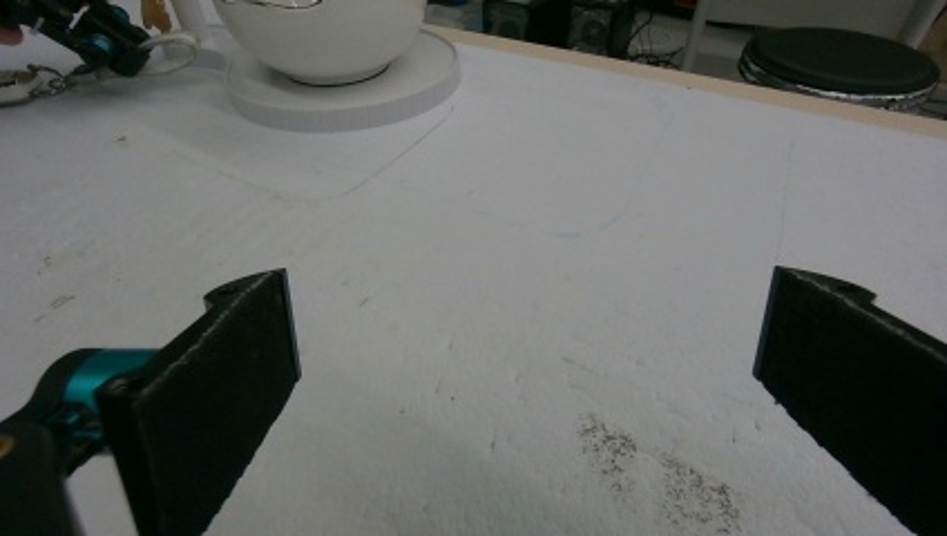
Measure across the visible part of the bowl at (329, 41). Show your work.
True size ≈ 10.7 cm
Edge pixels: (237, 42), (412, 42)
Size in the image = 412 − 237 = 175 px
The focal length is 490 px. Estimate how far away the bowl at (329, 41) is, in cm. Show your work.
Depth = focal length × true size ÷ size in the image = 490 × 10.7 ÷ 175 = 30.0 cm
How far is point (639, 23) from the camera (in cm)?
189.4
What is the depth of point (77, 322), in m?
0.193
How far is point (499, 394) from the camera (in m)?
0.168
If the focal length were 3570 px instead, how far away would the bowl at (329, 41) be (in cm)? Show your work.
Depth = focal length × true size ÷ size in the image = 3570 × 10.7 ÷ 175 = 218.3 cm
